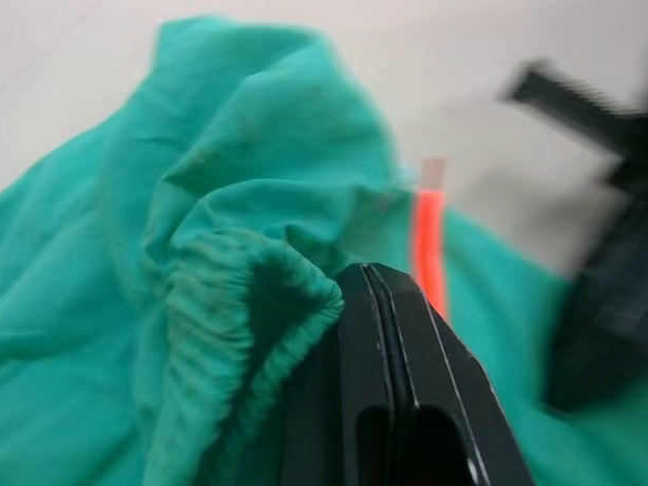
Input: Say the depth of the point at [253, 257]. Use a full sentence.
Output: The point at [253, 257] has a depth from the camera of 64 millimetres.
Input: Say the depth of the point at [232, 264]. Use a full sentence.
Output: The point at [232, 264] has a depth from the camera of 63 millimetres.
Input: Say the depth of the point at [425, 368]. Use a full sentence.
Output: The point at [425, 368] has a depth from the camera of 61 millimetres.
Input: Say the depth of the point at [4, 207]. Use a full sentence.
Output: The point at [4, 207] has a depth from the camera of 122 millimetres.
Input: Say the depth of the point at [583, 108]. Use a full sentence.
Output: The point at [583, 108] has a depth from the camera of 135 millimetres.
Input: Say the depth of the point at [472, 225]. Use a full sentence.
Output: The point at [472, 225] has a depth from the camera of 124 millimetres.
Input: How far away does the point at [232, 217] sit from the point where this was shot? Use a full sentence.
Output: From the lens, the point at [232, 217] is about 85 millimetres away.
